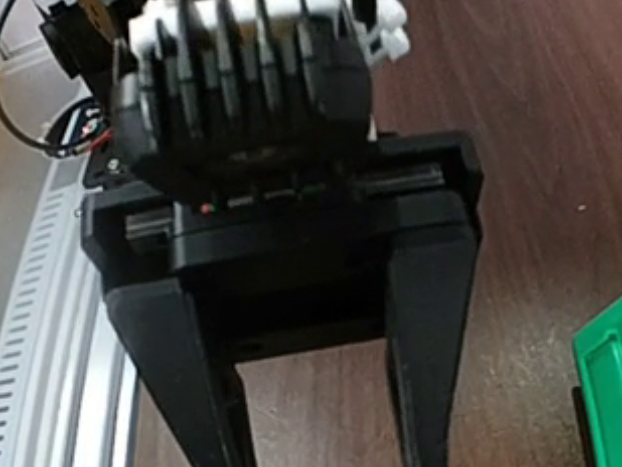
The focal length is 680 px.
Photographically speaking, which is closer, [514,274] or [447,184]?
[447,184]

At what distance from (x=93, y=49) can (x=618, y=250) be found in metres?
0.40

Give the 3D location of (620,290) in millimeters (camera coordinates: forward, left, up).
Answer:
(355, -174, -30)

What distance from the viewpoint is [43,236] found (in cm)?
53.2

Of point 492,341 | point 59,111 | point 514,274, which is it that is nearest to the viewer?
point 492,341

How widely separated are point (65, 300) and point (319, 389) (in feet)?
0.70

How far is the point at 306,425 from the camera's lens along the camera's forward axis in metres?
0.36

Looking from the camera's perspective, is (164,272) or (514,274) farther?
(514,274)

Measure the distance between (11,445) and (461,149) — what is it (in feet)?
1.22

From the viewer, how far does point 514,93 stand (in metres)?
0.48

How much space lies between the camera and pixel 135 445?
38.2 cm

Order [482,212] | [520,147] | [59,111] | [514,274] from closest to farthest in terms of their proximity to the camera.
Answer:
[514,274] < [482,212] < [520,147] < [59,111]

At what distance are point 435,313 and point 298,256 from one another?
0.110ft

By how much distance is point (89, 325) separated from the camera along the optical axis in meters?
0.45

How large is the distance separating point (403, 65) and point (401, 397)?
433 mm

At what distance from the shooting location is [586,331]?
0.30 m

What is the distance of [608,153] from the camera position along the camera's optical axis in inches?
16.62

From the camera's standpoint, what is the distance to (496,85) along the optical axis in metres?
0.49

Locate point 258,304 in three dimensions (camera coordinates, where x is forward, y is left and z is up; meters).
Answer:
(0.187, 0.014, -0.019)

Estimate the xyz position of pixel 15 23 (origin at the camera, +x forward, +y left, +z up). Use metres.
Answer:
(0.754, 0.360, 0.258)

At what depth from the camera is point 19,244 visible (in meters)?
0.54

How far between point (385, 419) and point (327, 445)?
0.111 ft
